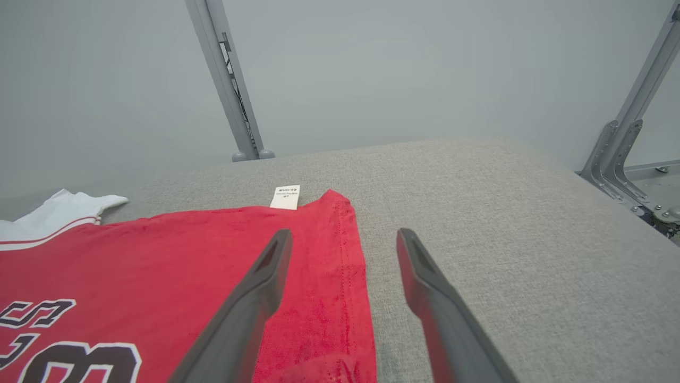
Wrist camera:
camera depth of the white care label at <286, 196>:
26.9 centimeters
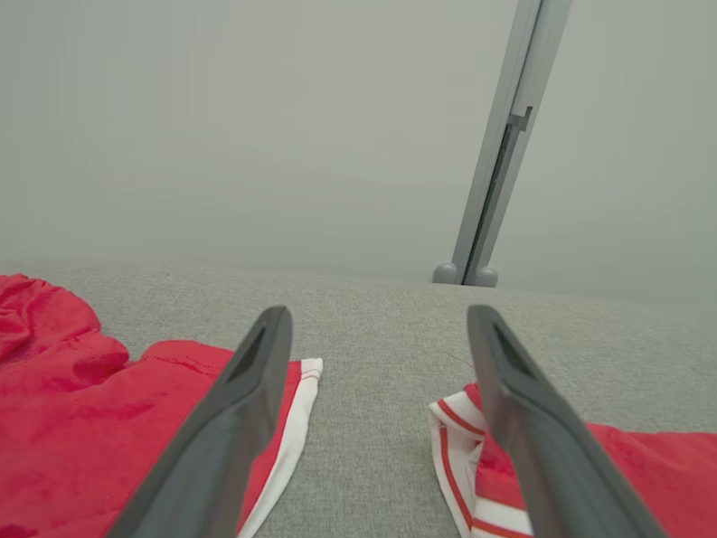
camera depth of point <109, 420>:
20.6 centimeters
